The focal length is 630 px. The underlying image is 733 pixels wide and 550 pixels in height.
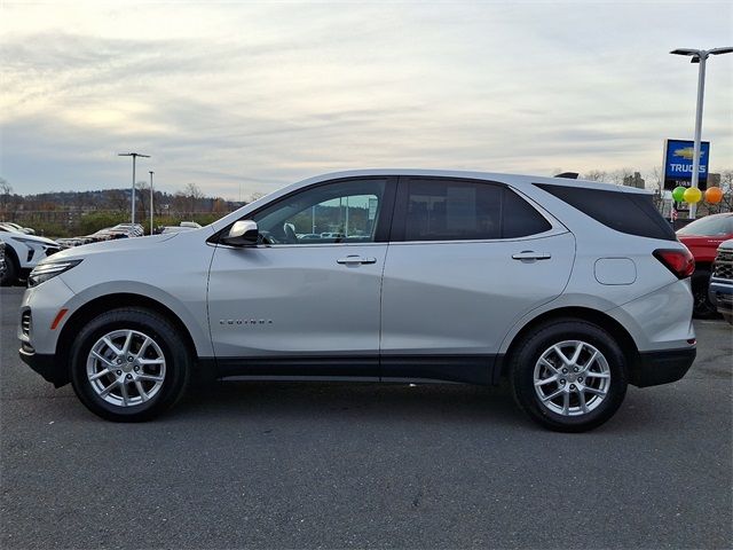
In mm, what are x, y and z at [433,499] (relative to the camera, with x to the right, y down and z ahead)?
(352, 1176, 3332)

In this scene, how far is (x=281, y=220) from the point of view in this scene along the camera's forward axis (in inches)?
175

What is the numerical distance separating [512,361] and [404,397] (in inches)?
45.4

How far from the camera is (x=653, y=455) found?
4.00m

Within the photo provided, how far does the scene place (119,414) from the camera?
14.3 feet

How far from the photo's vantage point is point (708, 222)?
996 cm

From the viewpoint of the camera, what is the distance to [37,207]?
62.3 metres

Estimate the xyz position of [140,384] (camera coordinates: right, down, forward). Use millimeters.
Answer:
(-1552, 750, 4352)

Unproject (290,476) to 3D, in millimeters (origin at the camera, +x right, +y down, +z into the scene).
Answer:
(-433, 1142, 3604)

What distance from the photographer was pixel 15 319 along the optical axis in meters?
8.68

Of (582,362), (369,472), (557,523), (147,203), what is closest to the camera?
(557,523)

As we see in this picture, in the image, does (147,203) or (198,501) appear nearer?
(198,501)

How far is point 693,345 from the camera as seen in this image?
4410mm

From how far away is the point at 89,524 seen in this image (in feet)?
9.93

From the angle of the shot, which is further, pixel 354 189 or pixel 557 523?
pixel 354 189

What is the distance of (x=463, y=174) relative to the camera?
452 cm

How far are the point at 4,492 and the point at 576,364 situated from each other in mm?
3506

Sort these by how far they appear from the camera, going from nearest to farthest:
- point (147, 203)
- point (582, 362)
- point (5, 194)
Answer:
point (582, 362) < point (5, 194) < point (147, 203)

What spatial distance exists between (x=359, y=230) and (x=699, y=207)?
3268cm

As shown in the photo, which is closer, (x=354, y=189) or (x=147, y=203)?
(x=354, y=189)

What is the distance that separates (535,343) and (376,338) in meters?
1.07

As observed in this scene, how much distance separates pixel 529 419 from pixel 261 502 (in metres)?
2.16

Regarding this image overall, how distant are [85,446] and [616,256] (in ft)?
12.1
